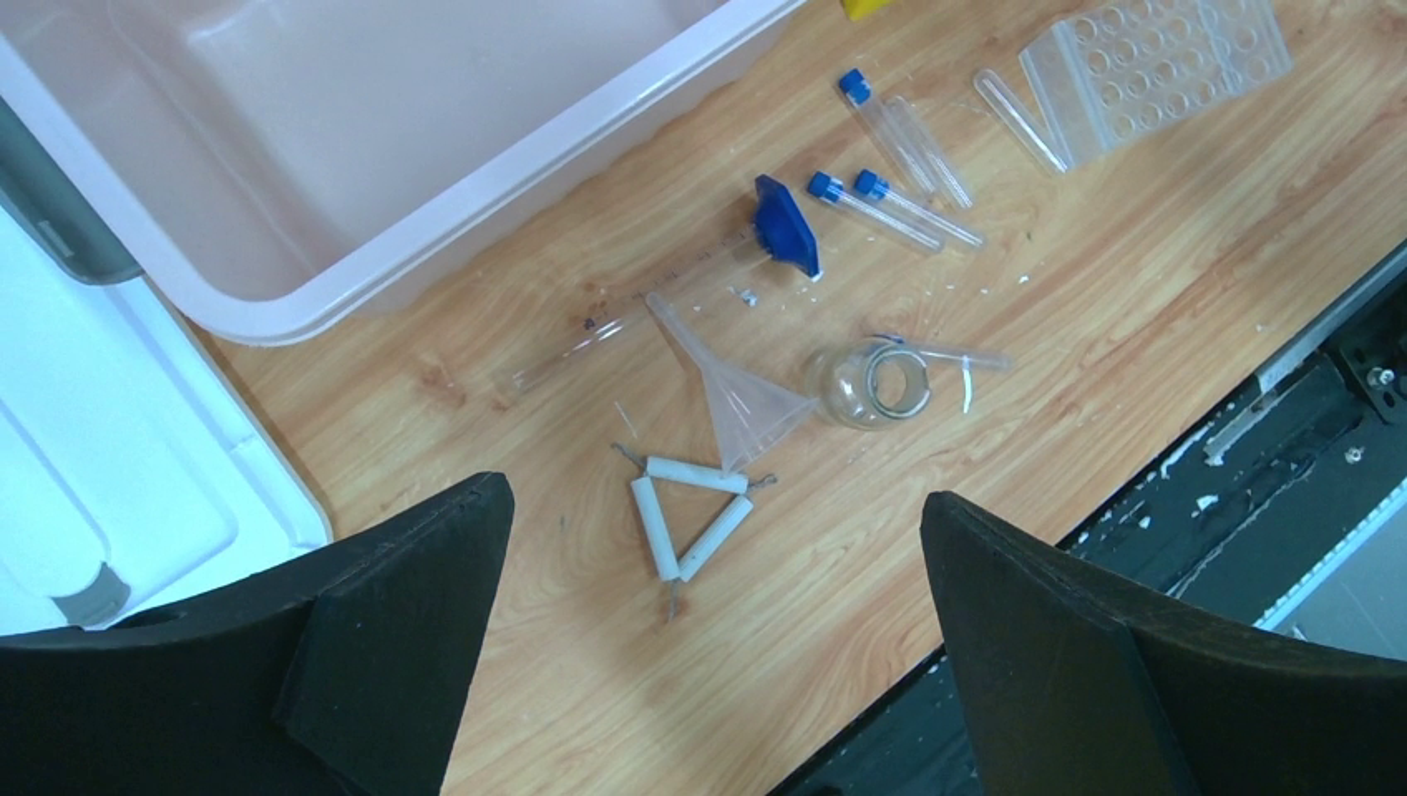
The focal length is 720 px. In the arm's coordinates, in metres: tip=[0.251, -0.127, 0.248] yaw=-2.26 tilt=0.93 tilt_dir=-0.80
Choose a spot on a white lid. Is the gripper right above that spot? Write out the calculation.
White lid: pixel (153, 490)
Where the gripper would land: (653, 462)
Error right in the image: about -0.242 m
Error up in the image: about -0.018 m
Image right, in the arm's axes = (cos(yaw), sin(yaw)) = (cos(-2.26), sin(-2.26)) = (-0.636, -0.772)
Image up, in the arm's axes = (-sin(yaw), cos(yaw)) = (0.772, -0.636)
Move = error right * image right + error up * image up = -0.242 * (-0.636, -0.772) + (-0.018) * (0.772, -0.636) = (0.140, 0.198) m
Target = tip + move = (0.251, -0.127) + (0.140, 0.198) = (0.391, 0.071) m
Length of the move = sqrt(0.140^2 + 0.198^2) = 0.242 m
Lined up (within 0.02 m)? 0.242 >= 0.02, so no
